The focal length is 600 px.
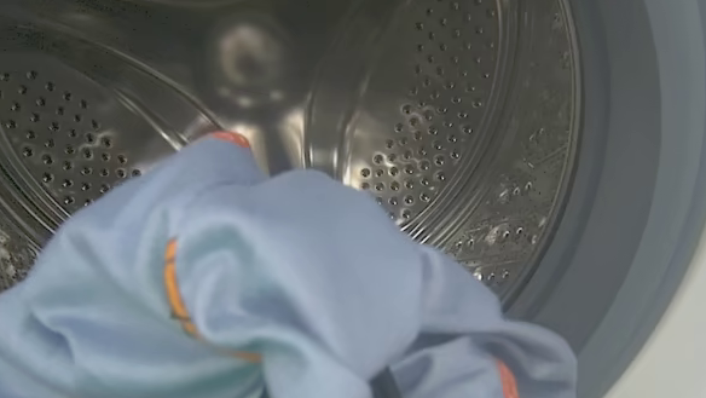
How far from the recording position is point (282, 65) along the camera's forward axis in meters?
0.50

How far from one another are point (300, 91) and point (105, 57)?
160 mm

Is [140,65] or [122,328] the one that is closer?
[122,328]

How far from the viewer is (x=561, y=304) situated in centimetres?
26.5

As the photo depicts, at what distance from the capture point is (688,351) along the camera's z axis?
0.25 metres

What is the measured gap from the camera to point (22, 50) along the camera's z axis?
1.523 feet

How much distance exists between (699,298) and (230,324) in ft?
0.76

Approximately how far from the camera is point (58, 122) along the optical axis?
1.620 feet

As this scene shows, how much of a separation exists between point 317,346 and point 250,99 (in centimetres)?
45.8

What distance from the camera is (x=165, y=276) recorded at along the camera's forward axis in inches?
3.21

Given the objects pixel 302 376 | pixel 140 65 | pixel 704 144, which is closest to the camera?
pixel 302 376

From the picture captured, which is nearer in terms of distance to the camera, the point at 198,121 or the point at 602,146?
the point at 602,146

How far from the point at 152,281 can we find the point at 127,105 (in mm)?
458

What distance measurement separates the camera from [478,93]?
1.819 ft

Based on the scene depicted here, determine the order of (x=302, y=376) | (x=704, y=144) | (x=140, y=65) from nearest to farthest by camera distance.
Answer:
(x=302, y=376), (x=704, y=144), (x=140, y=65)

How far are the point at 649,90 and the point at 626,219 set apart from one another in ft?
0.17

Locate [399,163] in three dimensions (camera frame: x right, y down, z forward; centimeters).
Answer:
(4.3, -3.3, 56.8)

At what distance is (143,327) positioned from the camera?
87 millimetres

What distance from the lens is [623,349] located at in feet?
0.80

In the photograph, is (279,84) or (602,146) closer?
(602,146)

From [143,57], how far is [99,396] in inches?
17.40

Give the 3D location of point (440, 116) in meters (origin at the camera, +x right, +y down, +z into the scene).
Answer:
(0.080, -0.075, 0.554)

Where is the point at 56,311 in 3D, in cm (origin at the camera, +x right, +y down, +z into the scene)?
(-4.7, 1.8, 9.0)
